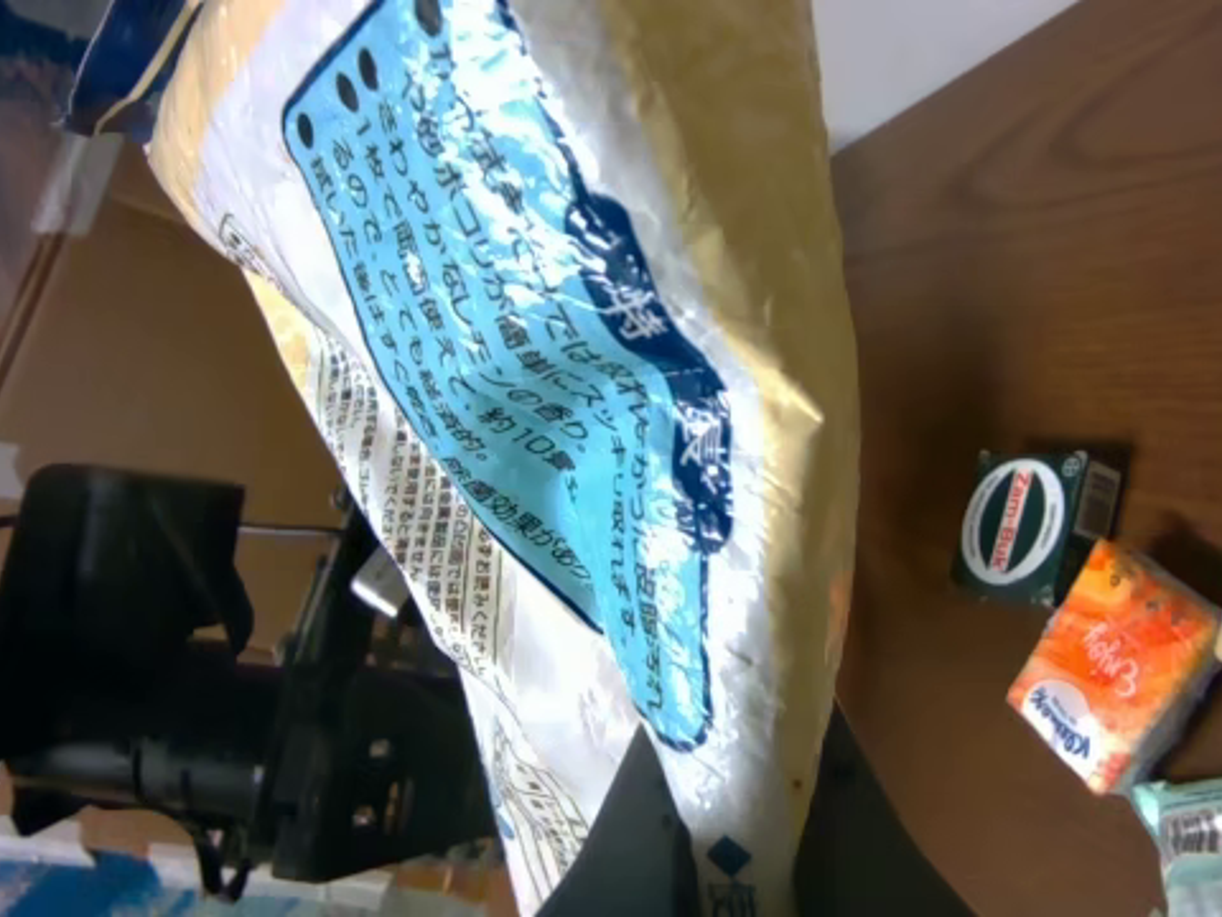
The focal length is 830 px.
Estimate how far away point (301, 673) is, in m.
0.293
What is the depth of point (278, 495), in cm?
84.0
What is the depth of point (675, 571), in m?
0.077
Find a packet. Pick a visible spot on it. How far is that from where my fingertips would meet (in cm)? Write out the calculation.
Where the fingertips would meet: pixel (713, 758), depth ≈ 9.5 cm
Packet: pixel (1111, 683), depth ≈ 27.5 cm
Forward = object depth − fingertip depth = 27.5 − 9.5 = 18.0 cm
Right of the fingertips ≈ 13.3 cm
Down from the fingertips ≈ 4.2 cm
Distance = √(forward² + right² + down²) = √(18.0² + 13.3² + 4.2²) = 22.8 cm
